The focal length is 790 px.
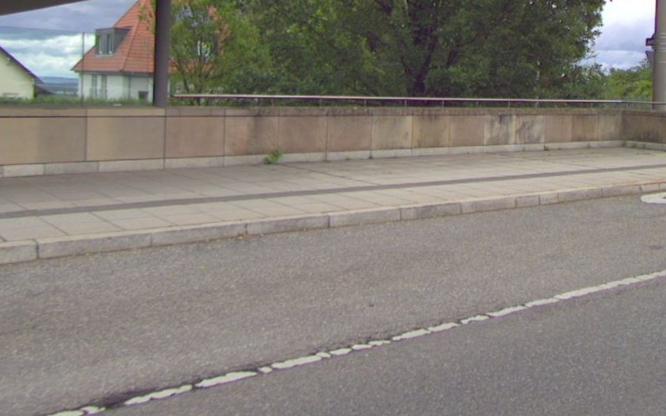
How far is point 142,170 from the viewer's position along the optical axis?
37.4ft

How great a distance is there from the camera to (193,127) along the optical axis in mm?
12093

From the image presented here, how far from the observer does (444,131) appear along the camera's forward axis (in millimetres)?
15317

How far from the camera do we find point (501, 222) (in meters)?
9.04

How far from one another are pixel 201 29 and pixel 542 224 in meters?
29.0

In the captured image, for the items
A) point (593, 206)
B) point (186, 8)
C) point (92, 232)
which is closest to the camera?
point (92, 232)

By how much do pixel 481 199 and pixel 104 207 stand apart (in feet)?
14.7

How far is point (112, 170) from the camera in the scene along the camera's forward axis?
1121cm

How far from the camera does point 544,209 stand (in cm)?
1005

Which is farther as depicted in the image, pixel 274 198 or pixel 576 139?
pixel 576 139

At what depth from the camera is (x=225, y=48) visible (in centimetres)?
3675

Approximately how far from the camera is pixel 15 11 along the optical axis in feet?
79.3

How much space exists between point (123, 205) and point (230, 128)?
418 cm

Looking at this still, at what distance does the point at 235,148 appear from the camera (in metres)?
12.6

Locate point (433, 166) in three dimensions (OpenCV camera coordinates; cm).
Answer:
(165, -65, 1287)

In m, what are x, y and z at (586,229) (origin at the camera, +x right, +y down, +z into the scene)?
(2.80, 0.23, 8.72)

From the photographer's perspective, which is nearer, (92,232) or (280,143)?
(92,232)

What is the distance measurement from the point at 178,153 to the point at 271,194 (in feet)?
10.2

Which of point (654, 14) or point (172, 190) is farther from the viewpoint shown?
point (654, 14)

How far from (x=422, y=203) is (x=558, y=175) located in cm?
371

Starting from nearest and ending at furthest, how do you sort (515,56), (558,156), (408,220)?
(408,220) → (558,156) → (515,56)

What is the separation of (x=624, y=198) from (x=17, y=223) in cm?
791

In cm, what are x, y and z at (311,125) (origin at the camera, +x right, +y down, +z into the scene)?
(-36, -136, 1339)
